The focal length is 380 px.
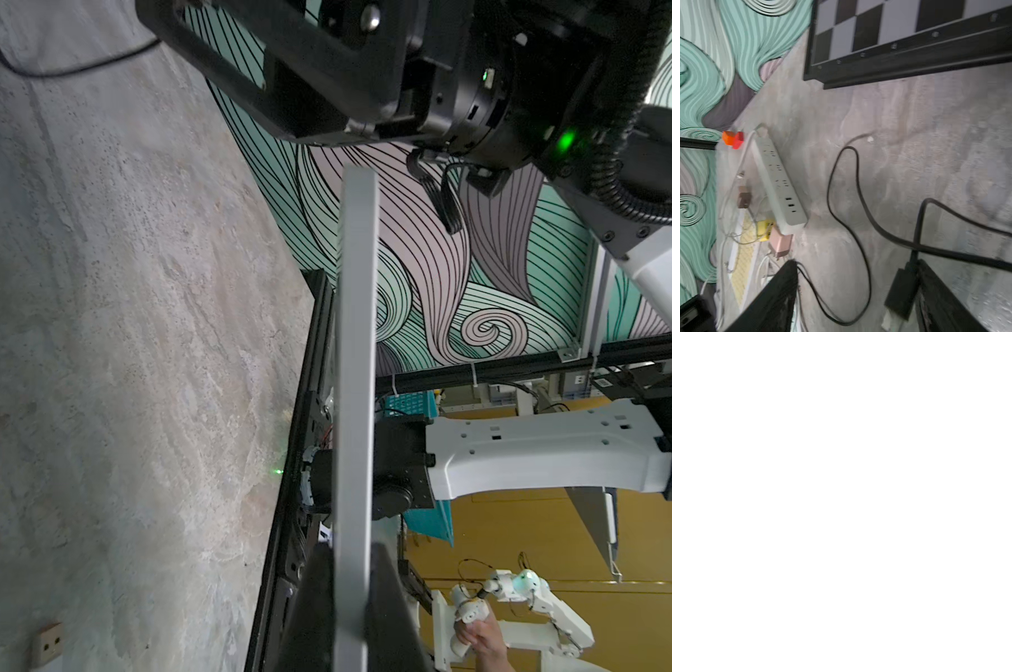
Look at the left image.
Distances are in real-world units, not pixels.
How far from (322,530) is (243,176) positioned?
15.33 inches

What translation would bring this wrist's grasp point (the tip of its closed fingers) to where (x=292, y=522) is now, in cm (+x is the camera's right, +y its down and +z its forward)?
(-4.6, 12.6, 28.8)

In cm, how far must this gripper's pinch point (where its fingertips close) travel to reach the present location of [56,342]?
18.5

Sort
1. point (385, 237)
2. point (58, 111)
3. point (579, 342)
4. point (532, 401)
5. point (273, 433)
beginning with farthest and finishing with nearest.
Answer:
point (532, 401), point (579, 342), point (385, 237), point (273, 433), point (58, 111)

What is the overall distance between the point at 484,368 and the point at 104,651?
0.697 meters

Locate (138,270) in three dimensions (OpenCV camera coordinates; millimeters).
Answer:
(-132, -41, 256)

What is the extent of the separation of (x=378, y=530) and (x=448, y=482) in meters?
0.390

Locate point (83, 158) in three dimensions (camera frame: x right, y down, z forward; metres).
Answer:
(-0.151, -0.099, 0.230)

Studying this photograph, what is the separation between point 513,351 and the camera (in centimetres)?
72.4

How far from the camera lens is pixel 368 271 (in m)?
0.074

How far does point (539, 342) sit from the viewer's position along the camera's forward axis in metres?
0.701

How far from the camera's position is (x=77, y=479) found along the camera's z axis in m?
0.196

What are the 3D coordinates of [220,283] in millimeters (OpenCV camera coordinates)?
(-105, -44, 345)

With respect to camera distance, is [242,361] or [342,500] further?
[242,361]

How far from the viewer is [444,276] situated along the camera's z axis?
61.5 cm

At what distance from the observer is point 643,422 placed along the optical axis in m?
0.332

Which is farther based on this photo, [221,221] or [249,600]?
[221,221]

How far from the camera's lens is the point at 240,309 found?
370mm

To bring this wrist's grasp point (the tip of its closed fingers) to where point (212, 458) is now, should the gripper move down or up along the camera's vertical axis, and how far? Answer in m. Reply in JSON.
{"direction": "down", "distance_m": 0.039}

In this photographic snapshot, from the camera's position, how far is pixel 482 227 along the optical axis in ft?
1.796

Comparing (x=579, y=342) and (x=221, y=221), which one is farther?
(x=579, y=342)

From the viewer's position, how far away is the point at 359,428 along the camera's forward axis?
75 millimetres

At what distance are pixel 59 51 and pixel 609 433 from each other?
0.489m

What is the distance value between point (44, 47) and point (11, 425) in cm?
20.0

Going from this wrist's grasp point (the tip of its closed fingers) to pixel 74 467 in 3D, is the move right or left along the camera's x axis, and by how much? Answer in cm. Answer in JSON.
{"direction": "left", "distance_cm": 13.7}

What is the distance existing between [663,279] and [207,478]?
0.338m

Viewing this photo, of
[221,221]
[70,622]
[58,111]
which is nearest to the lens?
[70,622]
